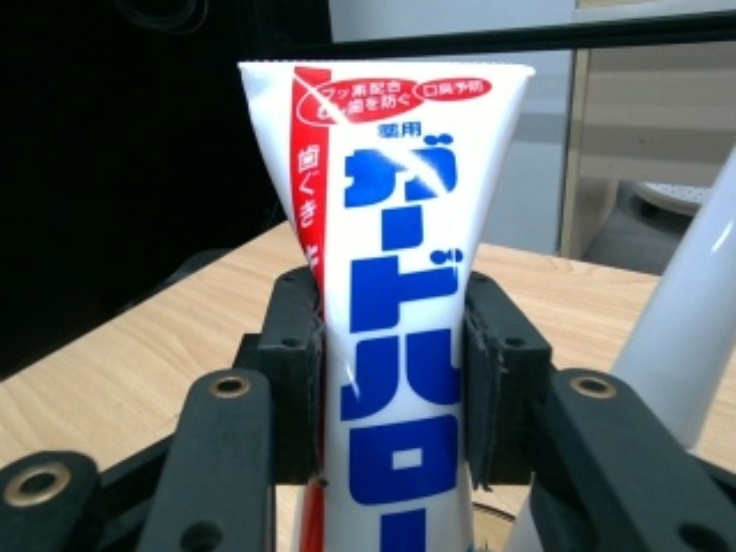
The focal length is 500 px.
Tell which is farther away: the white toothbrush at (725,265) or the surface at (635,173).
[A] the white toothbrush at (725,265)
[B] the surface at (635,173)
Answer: B
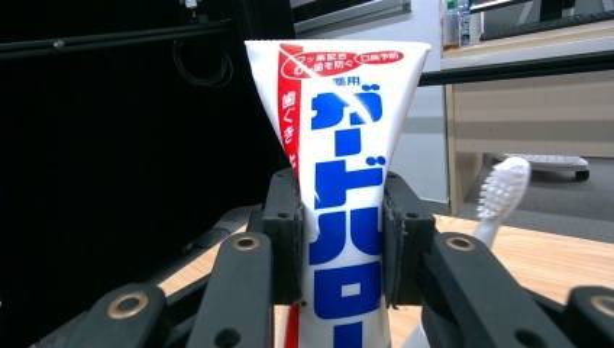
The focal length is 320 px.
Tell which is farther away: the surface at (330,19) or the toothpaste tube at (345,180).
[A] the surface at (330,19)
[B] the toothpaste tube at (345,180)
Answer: A
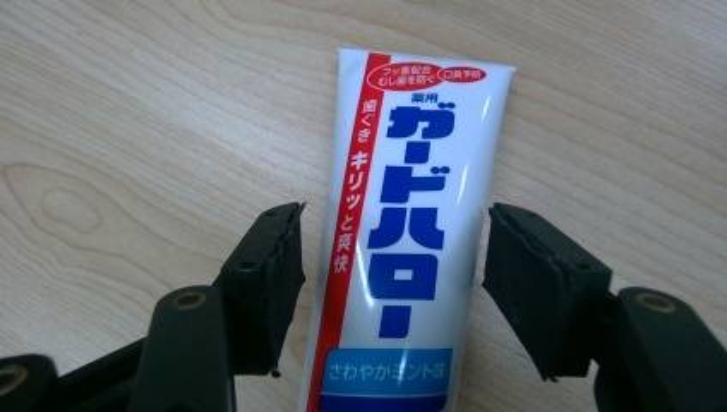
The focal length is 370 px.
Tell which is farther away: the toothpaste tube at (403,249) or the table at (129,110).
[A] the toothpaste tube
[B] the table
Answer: B
